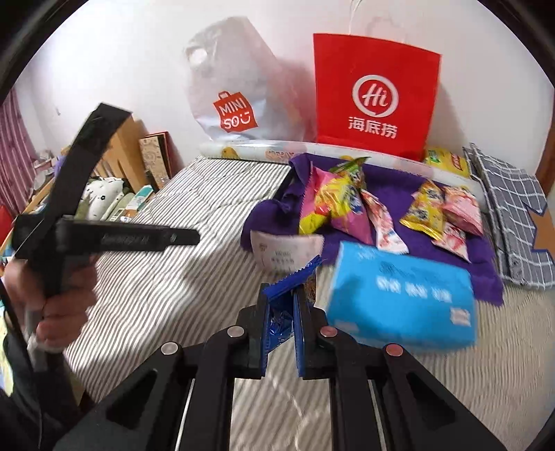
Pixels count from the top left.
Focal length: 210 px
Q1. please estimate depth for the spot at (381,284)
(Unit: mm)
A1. 164 mm

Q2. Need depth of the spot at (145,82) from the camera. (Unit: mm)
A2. 503 mm

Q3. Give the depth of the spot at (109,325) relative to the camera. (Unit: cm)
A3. 20.1 cm

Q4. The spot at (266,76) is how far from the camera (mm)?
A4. 316 mm

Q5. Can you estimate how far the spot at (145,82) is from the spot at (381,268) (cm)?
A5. 88.6 cm

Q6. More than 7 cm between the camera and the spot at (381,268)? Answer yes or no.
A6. yes

